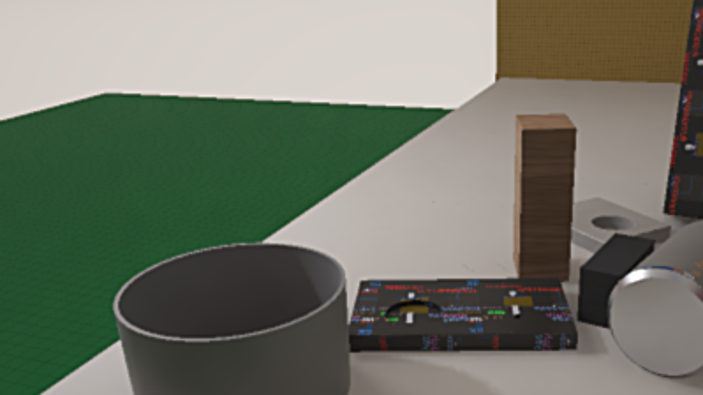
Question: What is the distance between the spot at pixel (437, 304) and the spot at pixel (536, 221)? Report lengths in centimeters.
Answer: Approx. 10.9 cm.

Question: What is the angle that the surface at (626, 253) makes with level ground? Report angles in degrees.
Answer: Approx. 1 degree.

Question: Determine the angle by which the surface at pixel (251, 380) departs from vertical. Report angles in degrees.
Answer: Approx. 1 degree.

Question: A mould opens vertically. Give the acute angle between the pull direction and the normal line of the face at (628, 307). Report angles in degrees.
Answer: Approx. 90 degrees.

